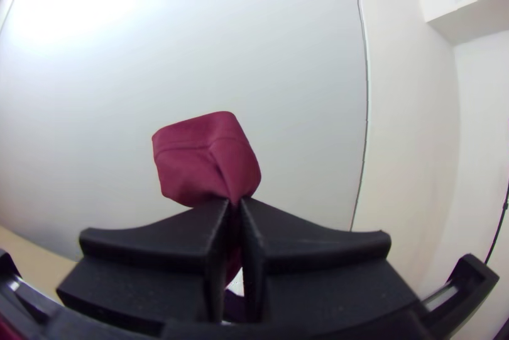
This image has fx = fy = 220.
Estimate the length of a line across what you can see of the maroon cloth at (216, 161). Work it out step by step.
Physical span ≈ 5.6 cm
Opposite edges: (159, 178), (252, 151)
Apparent span = √((252 - 159)² + (178 - 151)²) = 97 px
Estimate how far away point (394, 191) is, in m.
0.75
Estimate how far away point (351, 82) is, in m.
0.70
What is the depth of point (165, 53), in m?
0.61
